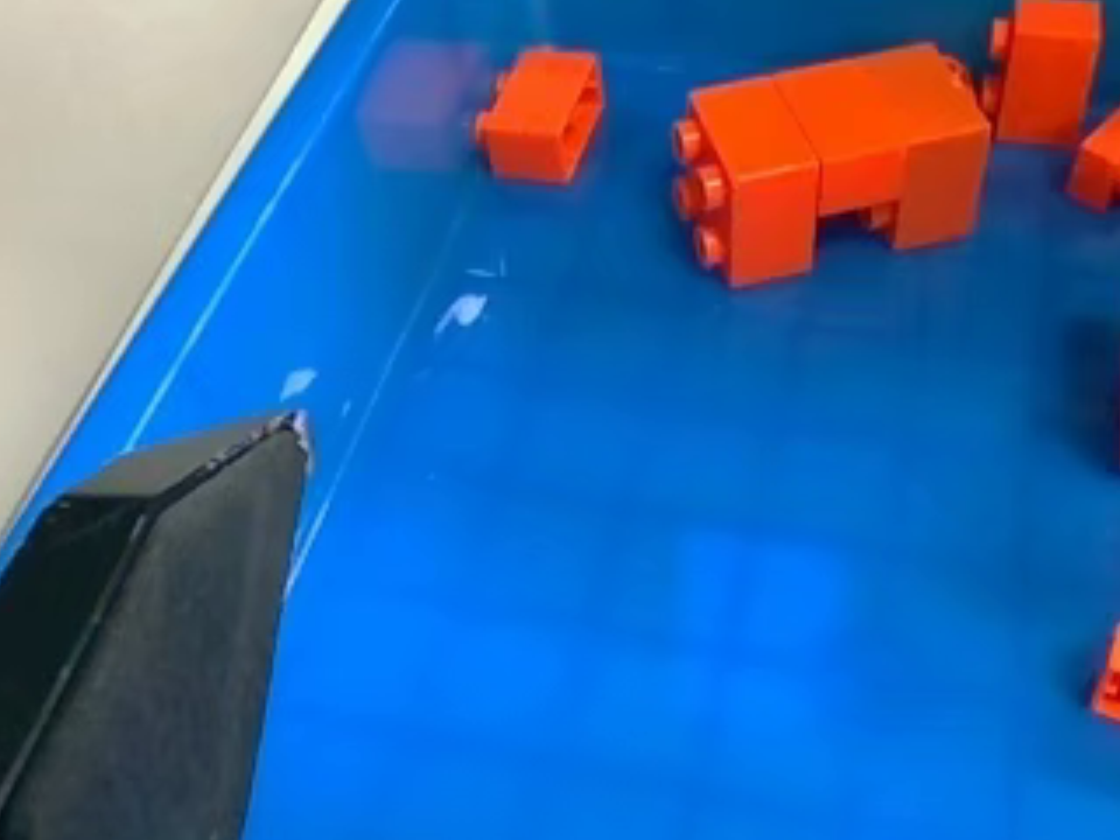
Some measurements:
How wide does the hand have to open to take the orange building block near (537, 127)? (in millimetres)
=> 21 millimetres.
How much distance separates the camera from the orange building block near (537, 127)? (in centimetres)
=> 29.8 centimetres.
